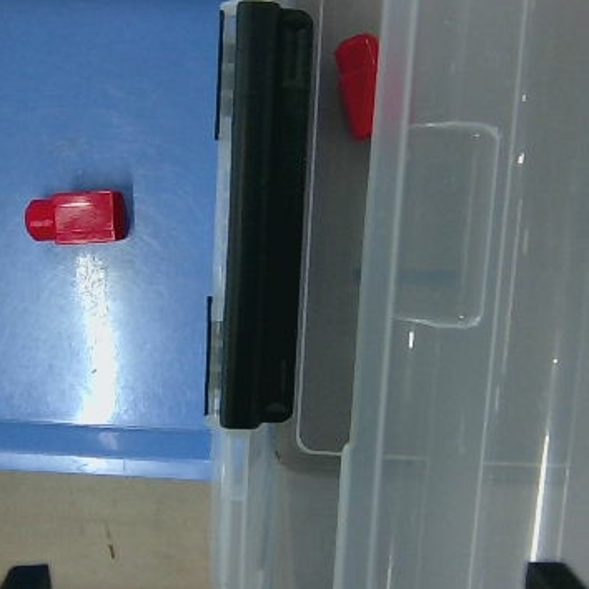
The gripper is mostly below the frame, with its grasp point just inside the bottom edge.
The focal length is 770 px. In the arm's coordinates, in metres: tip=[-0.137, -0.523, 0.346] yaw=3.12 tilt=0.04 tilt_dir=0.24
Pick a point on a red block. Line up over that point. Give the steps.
Red block: at (77, 217)
Going straight down, the gripper lands at: (280, 378)
Gap right in the picture ≈ -0.121 m
Gap up in the picture ≈ 0.067 m
Picture right, in the arm's axes = (cos(yaw), sin(yaw)) = (cos(3.12), sin(3.12)) = (-1.000, 0.022)
Picture up, in the arm's axes = (-sin(yaw), cos(yaw)) = (-0.022, -1.000)
Move = gap right × picture right + gap up × picture up = -0.121 × (-1.000, 0.022) + 0.067 × (-0.022, -1.000) = (0.120, -0.070) m
Goal = tip + move = (-0.137, -0.523) + (0.120, -0.070) = (-0.017, -0.593) m
Distance to move = √(0.120² + (-0.070)²) = 0.139 m
Lined up before moving (within 0.02 m)? 0.139 ≥ 0.02, so no
